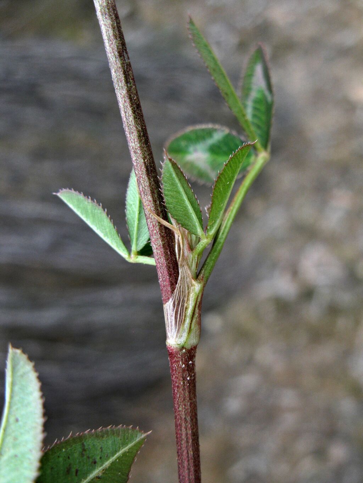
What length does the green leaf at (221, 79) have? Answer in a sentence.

Based on the photo, the length of the green leaf at (221, 79) is estimated at 1.5 centimetres.

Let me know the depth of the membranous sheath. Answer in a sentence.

Relative to the camera, the membranous sheath sits at a depth of 4.6 centimetres.

